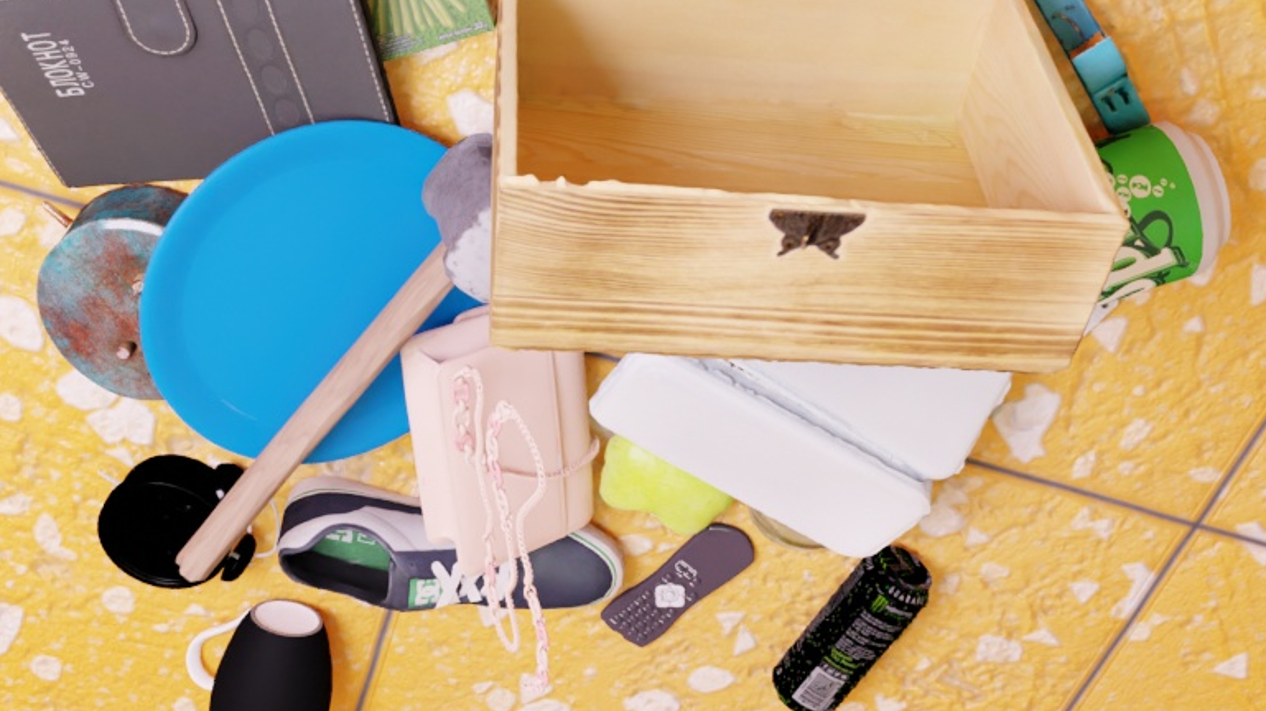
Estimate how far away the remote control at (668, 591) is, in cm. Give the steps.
Opposite edges: (617, 633), (744, 532)
Physical size parallel to the image plane ≈ 11.4 cm
Apparent size = √((744 − 617)² + (633 − 532)²) = 162 px
Focal length ≈ 1510 px
Distance = focal length × physical size / apparent size = 1510 × 11.4 / 162 = 106.3 cm
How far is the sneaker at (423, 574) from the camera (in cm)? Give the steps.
Opposite edges: (278, 526), (614, 592)
Physical size parallel to the image plane ≈ 23.0 cm
Apparent size = √((614 − 278)² + (592 − 526)²) = 342 px
Distance = focal length × physical size / apparent size = 1510 × 23.0 / 342 = 101.5 cm
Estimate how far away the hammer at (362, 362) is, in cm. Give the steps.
Opposite edges: (489, 134), (193, 582)
Physical size parallel to the image plane ≈ 31.2 cm
Apparent size = √((489 − 193)² + (582 − 134)²) = 537 px
Distance = focal length × physical size / apparent size = 1510 × 31.2 / 537 = 87.7 cm
